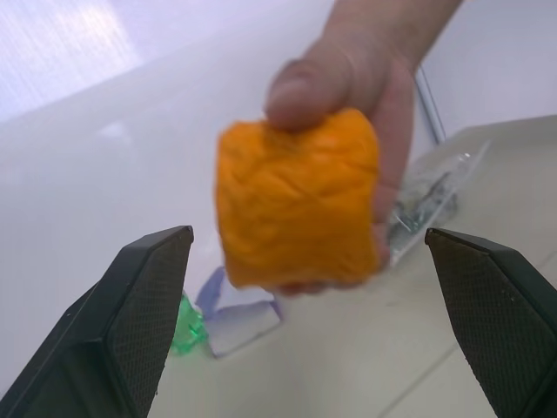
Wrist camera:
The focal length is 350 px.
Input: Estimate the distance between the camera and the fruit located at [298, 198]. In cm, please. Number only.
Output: 10.0
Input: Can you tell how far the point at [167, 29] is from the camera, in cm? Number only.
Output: 62.0
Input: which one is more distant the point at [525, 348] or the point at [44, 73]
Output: point at [44, 73]
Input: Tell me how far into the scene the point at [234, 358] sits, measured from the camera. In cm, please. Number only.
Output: 42.0
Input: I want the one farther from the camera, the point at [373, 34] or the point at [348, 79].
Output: point at [373, 34]
